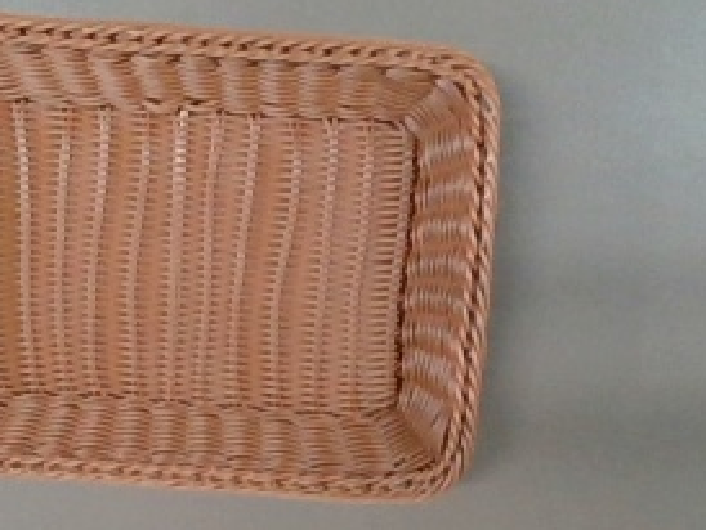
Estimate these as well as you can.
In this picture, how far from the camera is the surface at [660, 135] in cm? 60.6 centimeters
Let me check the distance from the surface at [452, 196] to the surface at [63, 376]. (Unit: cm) 25.2 centimeters
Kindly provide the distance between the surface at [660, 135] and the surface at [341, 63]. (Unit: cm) 20.2 centimeters
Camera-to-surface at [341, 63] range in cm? 53.0 centimeters
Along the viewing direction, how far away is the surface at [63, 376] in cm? 58.7 centimeters
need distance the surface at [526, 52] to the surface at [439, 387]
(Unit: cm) 20.0 centimeters
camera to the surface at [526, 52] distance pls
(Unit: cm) 59.6 centimeters
